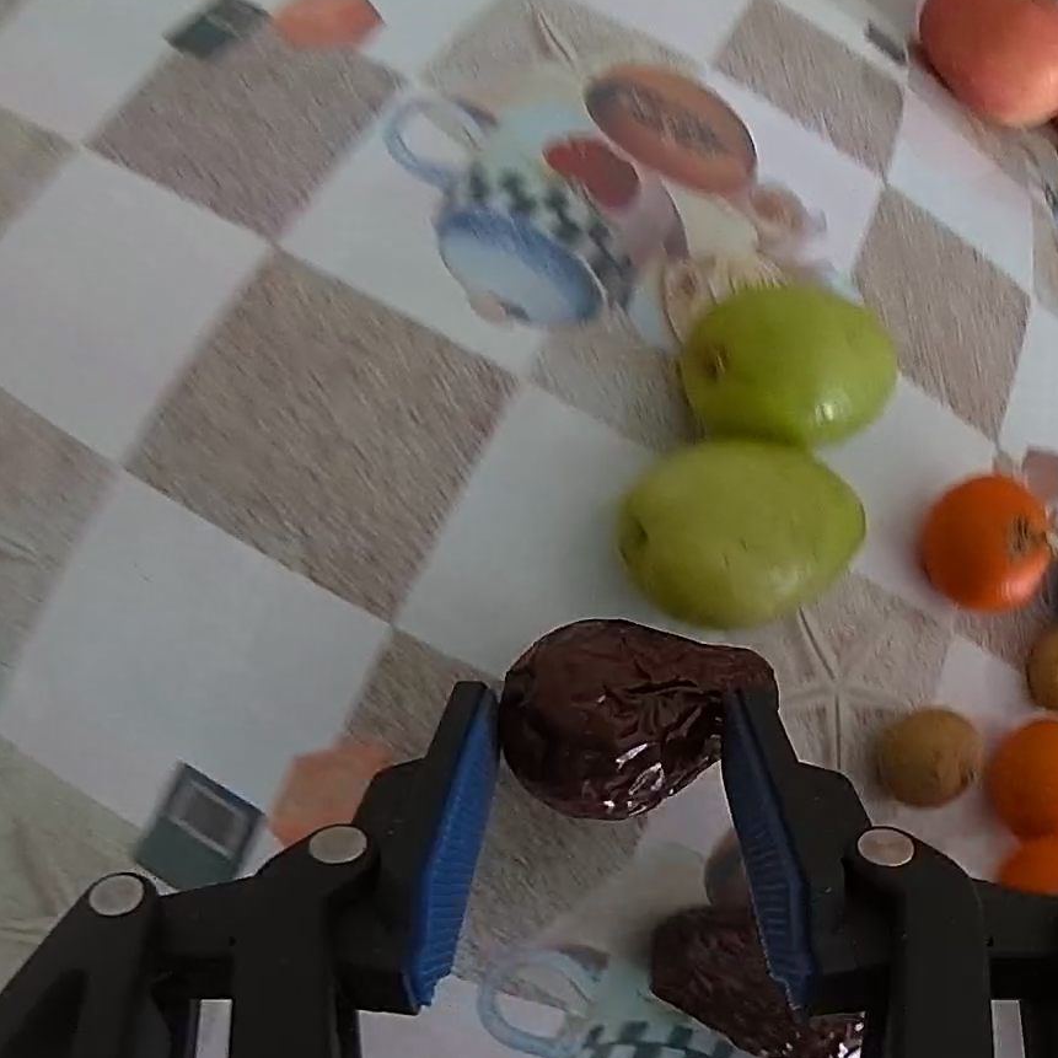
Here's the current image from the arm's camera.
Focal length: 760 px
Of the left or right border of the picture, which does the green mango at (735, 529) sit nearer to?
Right
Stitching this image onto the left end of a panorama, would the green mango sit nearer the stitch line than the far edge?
Yes
